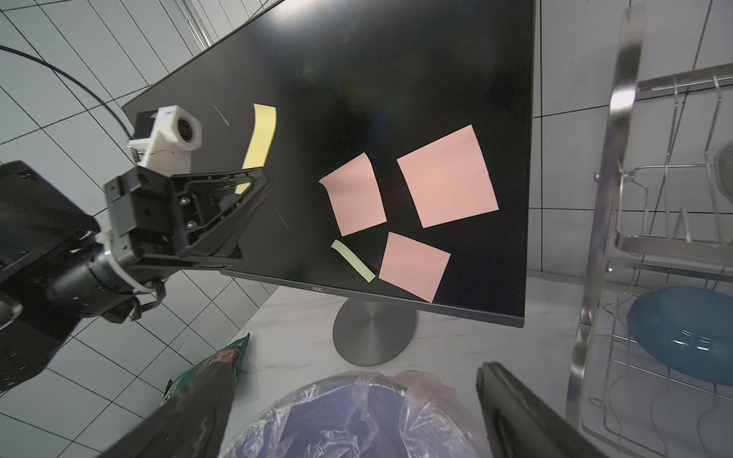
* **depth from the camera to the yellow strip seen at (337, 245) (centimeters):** 38
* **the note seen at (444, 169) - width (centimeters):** 8
